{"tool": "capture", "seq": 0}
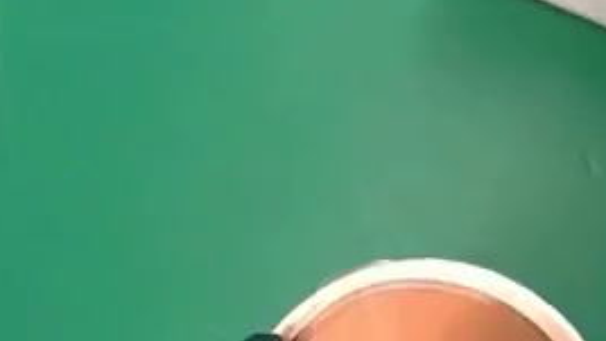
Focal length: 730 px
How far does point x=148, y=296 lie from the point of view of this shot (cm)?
22.5
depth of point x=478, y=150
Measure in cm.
21.2
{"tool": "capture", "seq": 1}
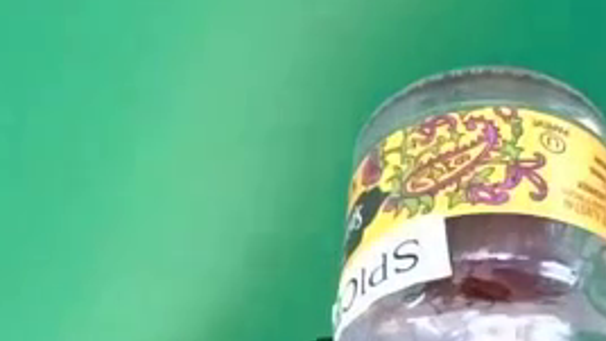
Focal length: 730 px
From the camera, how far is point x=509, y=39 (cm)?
19.0
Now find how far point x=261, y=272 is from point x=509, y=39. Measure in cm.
9.9
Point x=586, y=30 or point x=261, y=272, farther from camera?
point x=261, y=272
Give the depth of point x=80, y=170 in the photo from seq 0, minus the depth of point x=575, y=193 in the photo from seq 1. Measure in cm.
15.4
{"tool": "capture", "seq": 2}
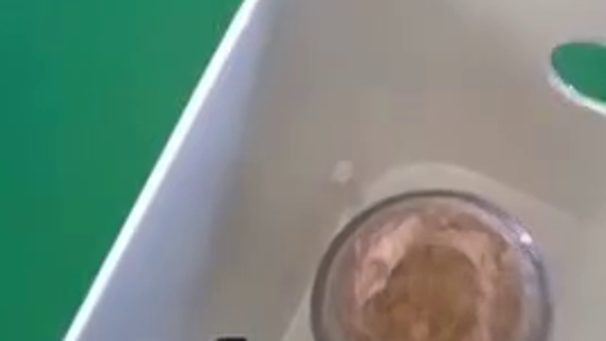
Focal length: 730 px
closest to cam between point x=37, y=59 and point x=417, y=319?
point x=417, y=319
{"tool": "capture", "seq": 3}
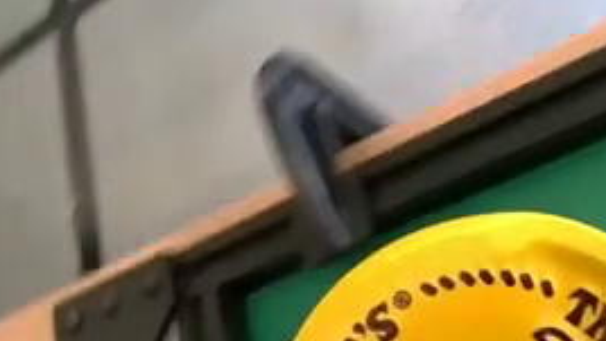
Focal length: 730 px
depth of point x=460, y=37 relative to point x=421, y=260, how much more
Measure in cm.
110.1
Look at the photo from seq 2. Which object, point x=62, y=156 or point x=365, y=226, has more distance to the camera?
point x=62, y=156
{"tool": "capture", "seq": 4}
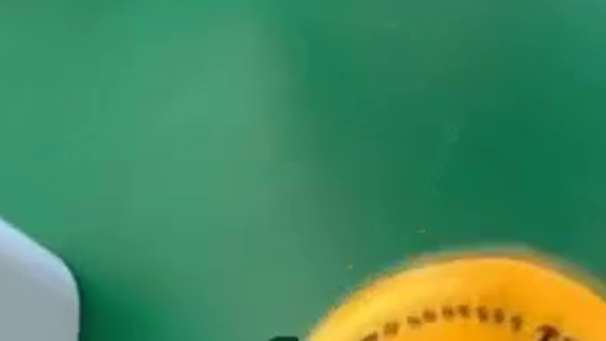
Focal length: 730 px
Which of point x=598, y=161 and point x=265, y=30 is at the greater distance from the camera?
point x=265, y=30
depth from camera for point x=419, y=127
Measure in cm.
21.1
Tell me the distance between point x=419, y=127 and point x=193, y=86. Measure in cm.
7.8
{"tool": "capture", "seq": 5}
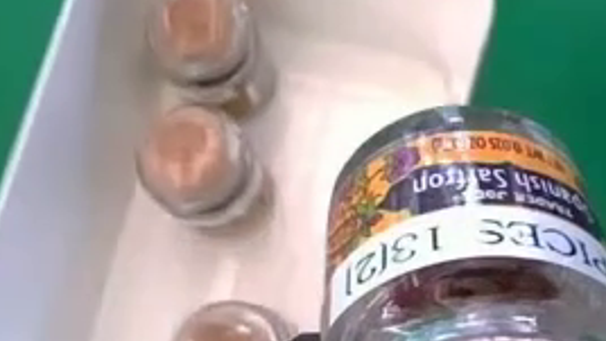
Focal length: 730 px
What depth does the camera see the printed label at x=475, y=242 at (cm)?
8.0
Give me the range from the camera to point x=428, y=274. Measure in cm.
8.1
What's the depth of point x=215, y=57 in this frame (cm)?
27.2
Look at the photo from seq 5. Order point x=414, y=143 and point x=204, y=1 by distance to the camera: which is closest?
point x=414, y=143
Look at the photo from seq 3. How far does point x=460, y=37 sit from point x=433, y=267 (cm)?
114.9
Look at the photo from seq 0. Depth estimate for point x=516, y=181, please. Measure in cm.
20.8
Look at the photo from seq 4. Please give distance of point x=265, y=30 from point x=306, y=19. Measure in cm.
1.4
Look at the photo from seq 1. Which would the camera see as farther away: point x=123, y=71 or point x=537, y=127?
point x=123, y=71
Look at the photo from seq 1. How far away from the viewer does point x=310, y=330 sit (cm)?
22.6
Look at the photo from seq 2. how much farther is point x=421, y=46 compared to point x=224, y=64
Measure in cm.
2.5
